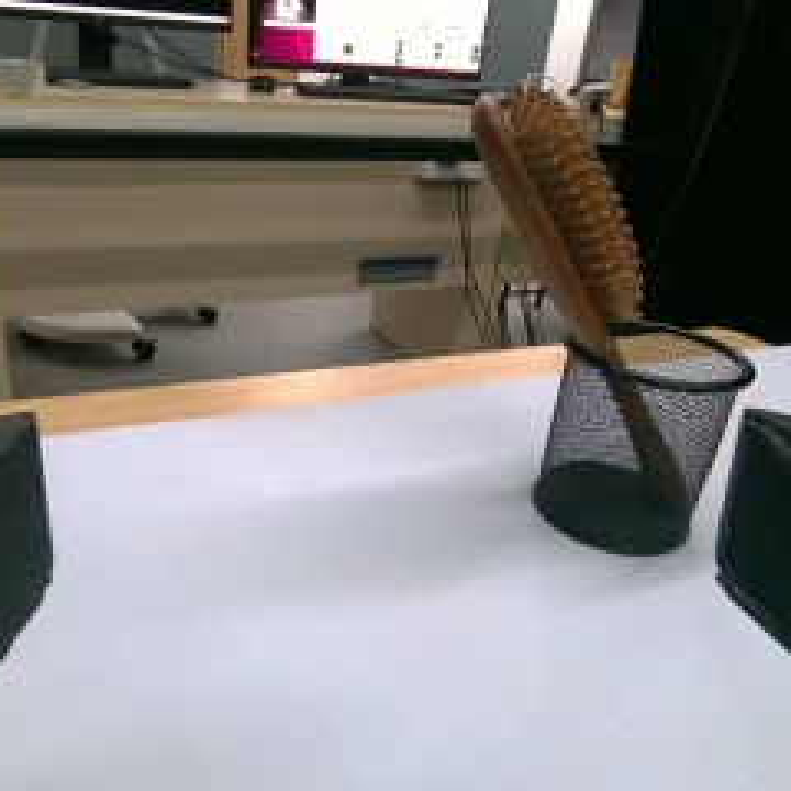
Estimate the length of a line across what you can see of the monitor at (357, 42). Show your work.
Actual size ≈ 59.9 cm
Endpoints: (248, 42), (486, 42)
Size in the image = 486 - 248 = 238 px
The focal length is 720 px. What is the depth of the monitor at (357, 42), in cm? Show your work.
Depth = focal length * actual size / size in the image = 720 * 59.9 / 238 = 181.2 cm
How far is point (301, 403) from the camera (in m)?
0.534
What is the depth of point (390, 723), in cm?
26.5
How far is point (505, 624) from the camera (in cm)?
31.6
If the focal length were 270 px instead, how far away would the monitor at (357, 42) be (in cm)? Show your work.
Depth = focal length * actual size / size in the image = 270 * 59.9 / 238 = 68.0 cm
